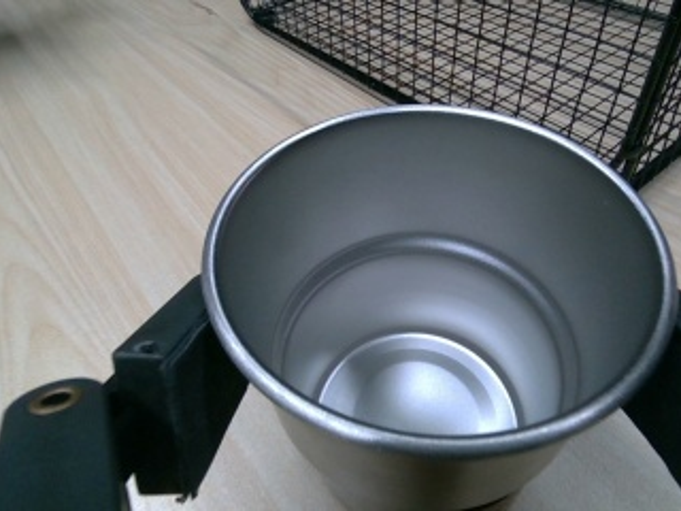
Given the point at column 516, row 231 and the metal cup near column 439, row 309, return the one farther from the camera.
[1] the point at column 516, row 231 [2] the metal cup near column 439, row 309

2

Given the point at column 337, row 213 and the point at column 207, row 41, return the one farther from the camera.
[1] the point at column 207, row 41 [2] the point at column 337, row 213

1

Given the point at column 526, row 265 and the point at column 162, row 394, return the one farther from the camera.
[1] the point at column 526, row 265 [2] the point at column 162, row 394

1

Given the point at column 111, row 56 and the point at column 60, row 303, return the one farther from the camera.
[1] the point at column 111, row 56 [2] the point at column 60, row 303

1

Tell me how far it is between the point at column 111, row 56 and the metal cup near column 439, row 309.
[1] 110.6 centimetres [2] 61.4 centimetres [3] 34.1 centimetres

3

